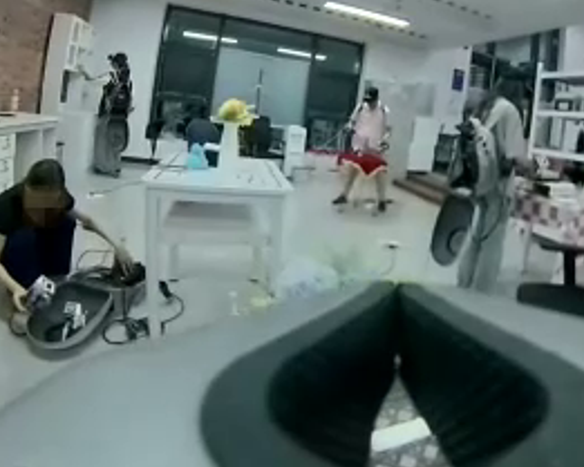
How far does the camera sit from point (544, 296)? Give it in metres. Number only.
1.180

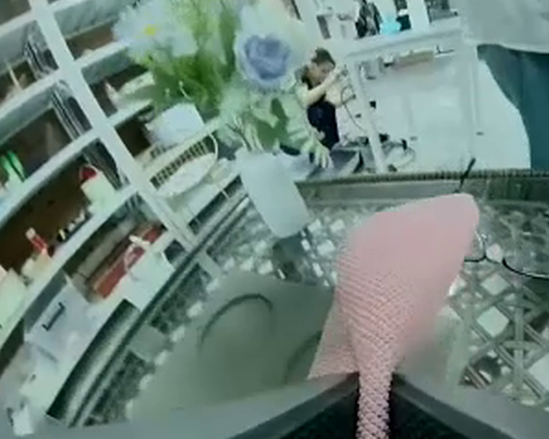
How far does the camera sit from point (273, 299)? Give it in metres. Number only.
0.245

